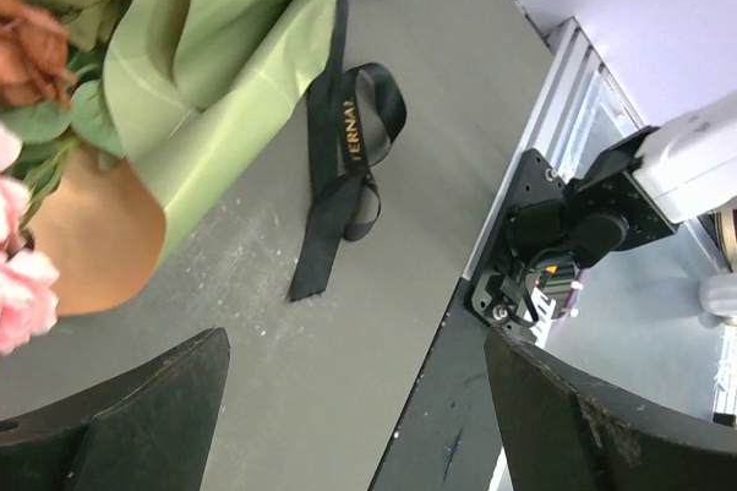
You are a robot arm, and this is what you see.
In the picture, is the black ribbon at <334, 168> further left or further right than the rust rose at <15, 47>? Format: JSON
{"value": "right"}
So to get the black ribbon at <334, 168> to the rust rose at <15, 47>, are we moving it closer to the camera or farther from the camera? Format: JSON
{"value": "closer"}
